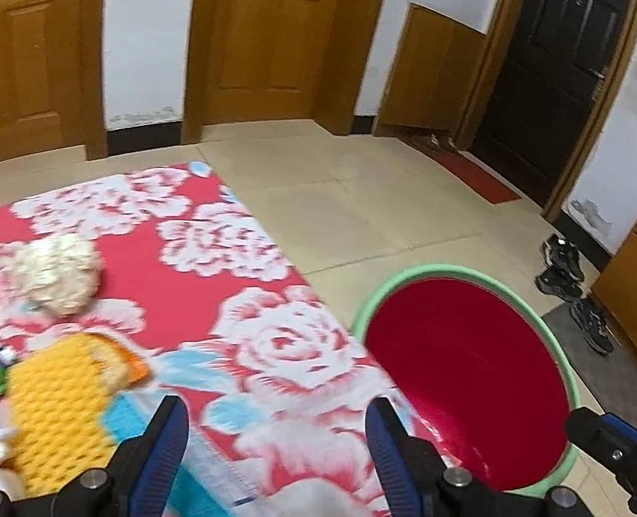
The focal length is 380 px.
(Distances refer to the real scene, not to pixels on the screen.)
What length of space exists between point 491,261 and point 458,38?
1.50 metres

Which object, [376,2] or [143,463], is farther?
[376,2]

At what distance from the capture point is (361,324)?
0.32m

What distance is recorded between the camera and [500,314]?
38.3 cm

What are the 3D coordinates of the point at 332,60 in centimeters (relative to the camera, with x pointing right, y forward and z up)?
(10.5, 196.8, 114.5)

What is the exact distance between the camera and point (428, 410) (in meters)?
0.49

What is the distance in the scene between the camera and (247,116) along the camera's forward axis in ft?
6.53

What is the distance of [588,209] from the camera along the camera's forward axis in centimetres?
180.1

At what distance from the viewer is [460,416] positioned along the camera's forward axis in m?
0.46

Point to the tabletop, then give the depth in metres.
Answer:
[286, 343], 0.239 metres

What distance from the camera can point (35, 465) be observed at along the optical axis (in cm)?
11.6

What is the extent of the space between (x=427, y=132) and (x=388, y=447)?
262.9 cm

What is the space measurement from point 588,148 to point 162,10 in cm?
223.4

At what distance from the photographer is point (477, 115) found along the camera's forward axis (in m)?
2.42

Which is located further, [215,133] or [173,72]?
[215,133]

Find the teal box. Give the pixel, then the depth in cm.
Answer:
[219,509], 11.0 cm

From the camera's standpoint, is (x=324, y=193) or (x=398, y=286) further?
(x=324, y=193)

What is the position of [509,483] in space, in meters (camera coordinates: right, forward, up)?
(0.215, 0.318, -0.232)

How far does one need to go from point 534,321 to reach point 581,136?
6.839ft
